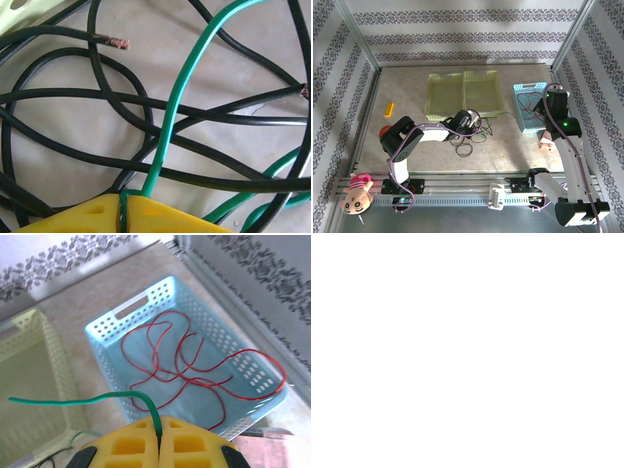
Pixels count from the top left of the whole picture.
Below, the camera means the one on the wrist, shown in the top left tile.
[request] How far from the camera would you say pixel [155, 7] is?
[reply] Measured from the camera, pixel [155, 7] is 12.9cm away.
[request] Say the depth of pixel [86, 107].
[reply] From the look of it, pixel [86, 107] is 11.1cm from the camera.
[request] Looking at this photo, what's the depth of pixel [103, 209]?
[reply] Pixel [103, 209] has a depth from the camera of 8.0cm.
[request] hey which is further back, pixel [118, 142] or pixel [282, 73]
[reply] Between pixel [118, 142] and pixel [282, 73], the more distant from the lens is pixel [282, 73].
